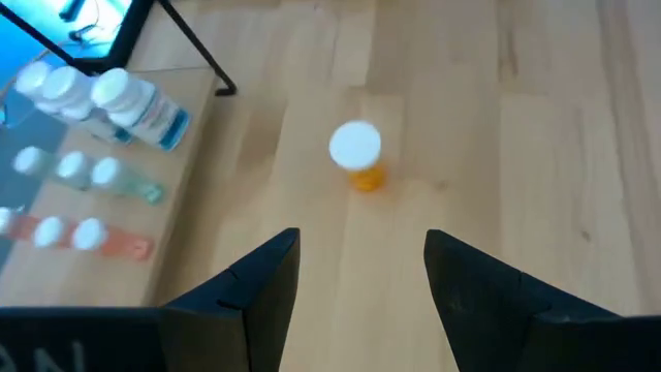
If the gripper moved left, as seen from its wrist camera, would that carry it toward the smooth white cap at (49,231)?
Answer:
yes
Were the smooth white cap at (49,231) dragged directly away from the gripper, would it drift left or right in this view?
Answer:
left
Which way, left or right, should the white-capped bottle at (116,179) be pushed, as seen from the camera, to bring it to the middle of the picture?
Answer:
right
